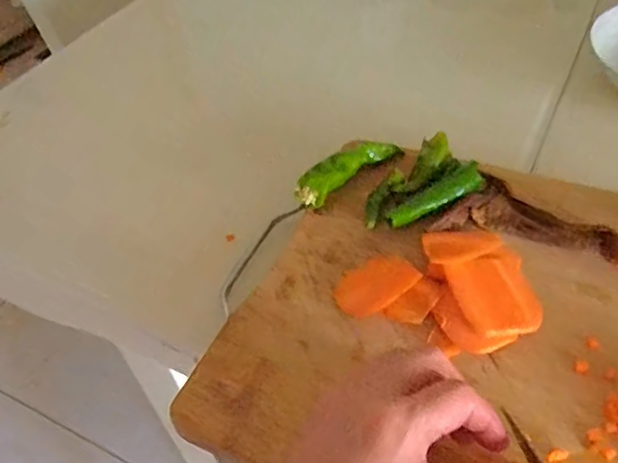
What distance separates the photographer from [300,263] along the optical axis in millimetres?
356

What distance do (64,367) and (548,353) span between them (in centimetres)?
132.1

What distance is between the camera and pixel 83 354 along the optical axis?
1.395 metres

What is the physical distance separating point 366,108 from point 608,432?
0.697m

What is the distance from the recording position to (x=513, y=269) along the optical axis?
1.093 feet

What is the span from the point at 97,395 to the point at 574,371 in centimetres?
130.9

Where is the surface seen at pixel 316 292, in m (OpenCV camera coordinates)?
(0.005, 0.036, 0.341)

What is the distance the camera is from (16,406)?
1206 mm

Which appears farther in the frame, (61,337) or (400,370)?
(61,337)

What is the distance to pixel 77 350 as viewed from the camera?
139.1cm

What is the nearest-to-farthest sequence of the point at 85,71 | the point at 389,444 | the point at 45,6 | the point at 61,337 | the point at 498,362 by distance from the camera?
1. the point at 389,444
2. the point at 498,362
3. the point at 85,71
4. the point at 45,6
5. the point at 61,337

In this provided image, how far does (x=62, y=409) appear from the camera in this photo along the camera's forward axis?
4.519ft

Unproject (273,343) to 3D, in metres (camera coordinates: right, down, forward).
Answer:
(-0.020, 0.062, 0.319)

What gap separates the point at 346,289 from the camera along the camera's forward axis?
338 mm

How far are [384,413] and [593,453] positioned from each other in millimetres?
112

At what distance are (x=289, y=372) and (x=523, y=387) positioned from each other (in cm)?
12.0

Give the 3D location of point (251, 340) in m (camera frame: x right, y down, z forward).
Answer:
(-0.032, 0.061, 0.320)

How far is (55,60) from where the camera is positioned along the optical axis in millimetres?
620

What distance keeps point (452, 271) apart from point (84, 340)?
1.264 meters

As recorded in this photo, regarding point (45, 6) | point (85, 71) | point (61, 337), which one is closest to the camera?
point (85, 71)

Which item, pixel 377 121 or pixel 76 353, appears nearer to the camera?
pixel 377 121

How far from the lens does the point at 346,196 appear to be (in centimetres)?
39.8

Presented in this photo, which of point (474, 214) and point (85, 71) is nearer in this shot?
point (474, 214)
